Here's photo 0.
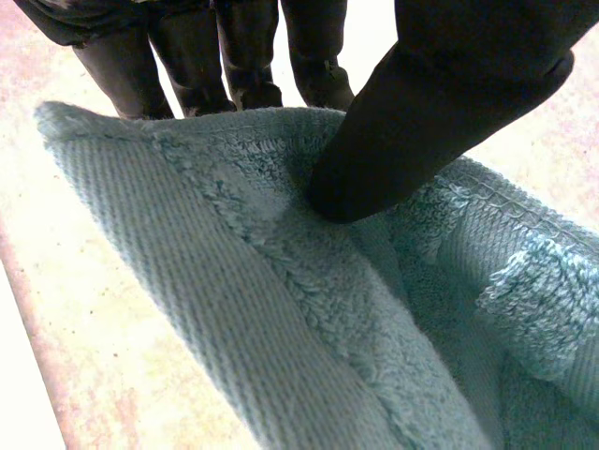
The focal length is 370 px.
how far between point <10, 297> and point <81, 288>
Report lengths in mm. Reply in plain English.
The 3D distance between point <10, 297> and point <81, 288> comes to 119 millimeters.
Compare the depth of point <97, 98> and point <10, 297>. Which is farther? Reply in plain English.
As for point <97, 98> and point <10, 297>, the farther away is point <97, 98>.
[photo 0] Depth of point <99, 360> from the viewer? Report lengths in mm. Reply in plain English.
Point <99, 360> has a depth from the camera of 665 millimeters.
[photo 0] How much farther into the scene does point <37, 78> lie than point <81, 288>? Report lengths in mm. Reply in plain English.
The depth gap between point <81, 288> and the farther point <37, 78> is 111 millimeters.
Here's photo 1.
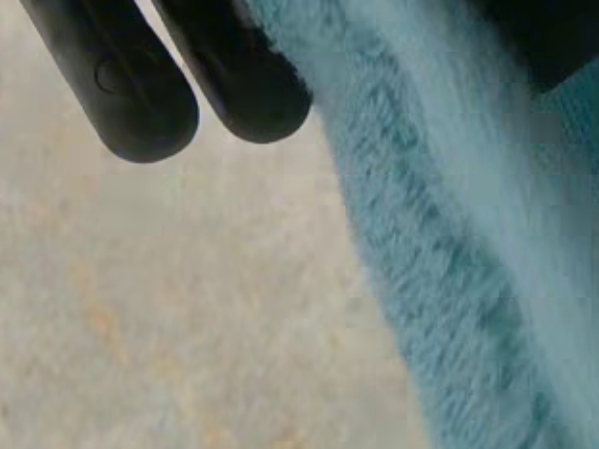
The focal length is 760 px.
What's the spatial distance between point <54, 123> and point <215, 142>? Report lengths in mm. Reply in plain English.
The actual distance between point <54, 123> and point <215, 142> is close to 168 millimeters.
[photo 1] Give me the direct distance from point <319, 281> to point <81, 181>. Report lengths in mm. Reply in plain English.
The Euclidean distance from point <319, 281> to point <81, 181> measures 257 millimeters.
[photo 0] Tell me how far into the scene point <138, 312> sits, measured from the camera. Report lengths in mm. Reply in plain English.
The z-distance from the camera to point <138, 312> is 693 millimeters.
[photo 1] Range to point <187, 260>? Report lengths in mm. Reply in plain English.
From the lens, point <187, 260> is about 737 millimeters away.
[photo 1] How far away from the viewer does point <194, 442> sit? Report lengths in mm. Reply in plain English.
The camera is separated from point <194, 442> by 697 millimeters.
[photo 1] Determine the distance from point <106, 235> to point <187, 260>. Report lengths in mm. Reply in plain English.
The segment joining point <106, 235> and point <187, 260> has a length of 84 millimeters.
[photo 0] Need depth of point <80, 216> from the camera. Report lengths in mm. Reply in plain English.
Looking through the camera, point <80, 216> is about 734 millimeters away.
